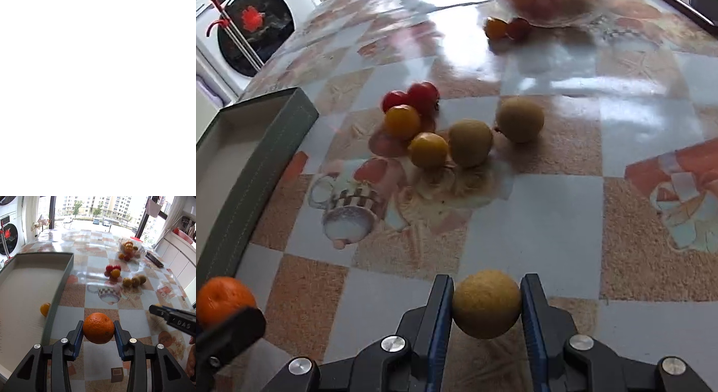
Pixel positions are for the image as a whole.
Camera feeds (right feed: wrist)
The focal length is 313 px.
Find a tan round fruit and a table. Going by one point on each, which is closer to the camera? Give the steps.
Tan round fruit: pixel (486, 304), depth ≈ 10.6 cm
Table: pixel (645, 215), depth ≈ 13.9 cm
Depths: 10.6 < 13.9
Closer: tan round fruit
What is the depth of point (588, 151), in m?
0.164
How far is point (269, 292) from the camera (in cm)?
16.9
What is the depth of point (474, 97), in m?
0.209
